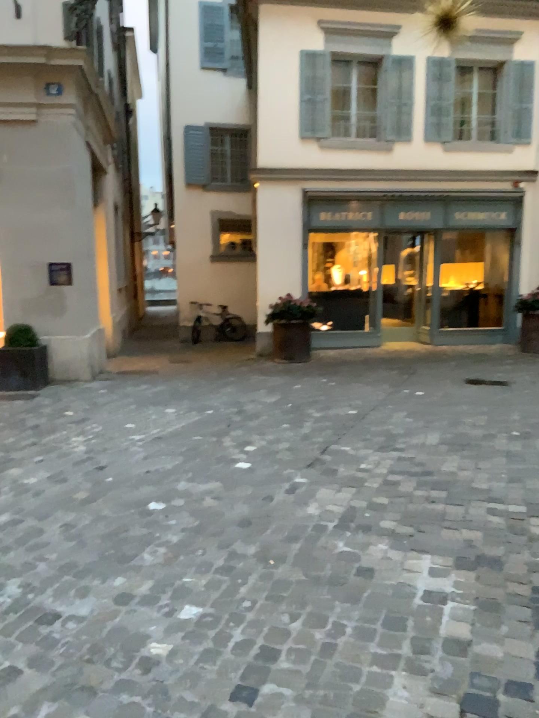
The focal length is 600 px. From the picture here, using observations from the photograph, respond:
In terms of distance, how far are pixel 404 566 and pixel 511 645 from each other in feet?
1.99

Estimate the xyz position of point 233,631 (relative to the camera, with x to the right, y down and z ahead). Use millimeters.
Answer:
(-134, 1058, 2266)

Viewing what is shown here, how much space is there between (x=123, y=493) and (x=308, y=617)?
1.66 metres

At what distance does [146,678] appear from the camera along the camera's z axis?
202 centimetres

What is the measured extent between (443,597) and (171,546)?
129 cm

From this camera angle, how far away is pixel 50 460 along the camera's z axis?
4.28 m

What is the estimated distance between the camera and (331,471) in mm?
4004

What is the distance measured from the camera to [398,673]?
203cm

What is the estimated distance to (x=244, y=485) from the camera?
375cm

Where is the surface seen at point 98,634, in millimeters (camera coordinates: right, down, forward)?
(-642, 1069, 2266)

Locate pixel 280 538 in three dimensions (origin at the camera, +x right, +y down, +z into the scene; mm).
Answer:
(62, 944, 3020)

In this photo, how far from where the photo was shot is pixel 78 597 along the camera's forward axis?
251 centimetres

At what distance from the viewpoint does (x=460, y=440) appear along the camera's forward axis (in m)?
4.62

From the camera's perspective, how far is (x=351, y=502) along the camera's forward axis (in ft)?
11.4

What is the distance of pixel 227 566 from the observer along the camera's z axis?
2748mm

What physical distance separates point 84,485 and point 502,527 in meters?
2.46
